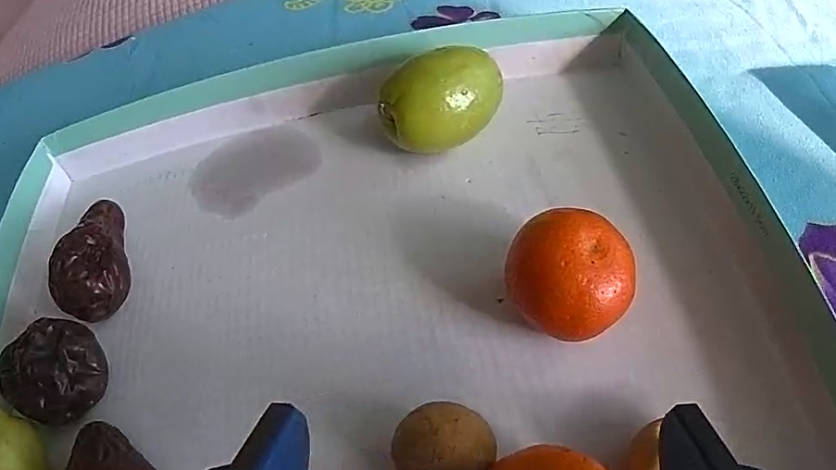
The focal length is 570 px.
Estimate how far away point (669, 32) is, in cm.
26.9
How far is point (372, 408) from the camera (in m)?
0.165
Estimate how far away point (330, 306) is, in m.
0.186
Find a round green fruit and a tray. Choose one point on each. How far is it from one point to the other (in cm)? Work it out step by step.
Round green fruit: at (443, 96), depth ≈ 19.9 cm
Tray: at (309, 264), depth ≈ 19.7 cm
Difference in the image plane ≈ 7.7 cm
Depth difference = 19.9 − 19.7 = 0.2 cm
Total distance = √(difference in the image plane² + depth difference²) = √(7.7² + 0.2²) = 7.7 cm
